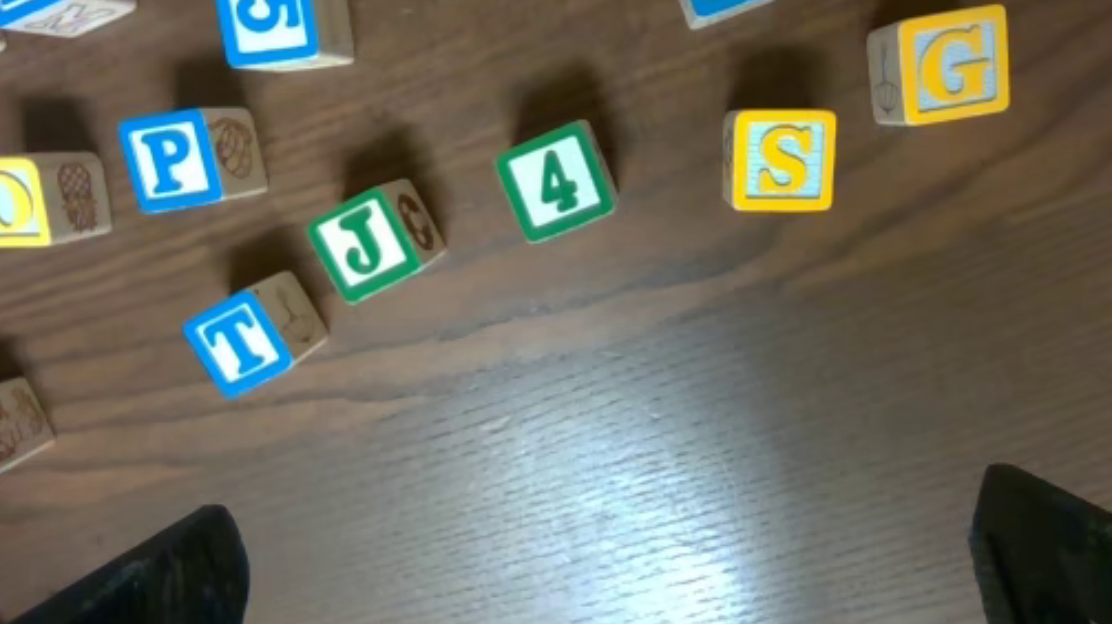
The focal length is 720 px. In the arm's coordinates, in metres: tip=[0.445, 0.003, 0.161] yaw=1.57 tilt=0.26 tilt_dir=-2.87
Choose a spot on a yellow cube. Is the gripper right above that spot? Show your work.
Yellow cube: pixel (949, 47)
Going straight down, the gripper lands at: (621, 299)
Offset right in the image ~ 0.095 m
Offset up in the image ~ 0.082 m
Image right, in the arm's axes = (cos(yaw), sin(yaw)) = (cos(1.57), sin(1.57)) = (0.001, 1.000)
Image up, in the arm's axes = (-sin(yaw), cos(yaw)) = (-1.000, 0.001)
Move = offset right * image right + offset up * image up = 0.095 * (0.001, 1.000) + 0.082 * (-1.000, 0.001) = (-0.082, 0.095) m
New position = tip + move = (0.445, 0.003) + (-0.082, 0.095) = (0.363, 0.098) m
Length of the move = sqrt((-0.082)**2 + 0.095**2) = 0.125 m
Lined up (within 0.02 m)? 0.125 >= 0.02, so no
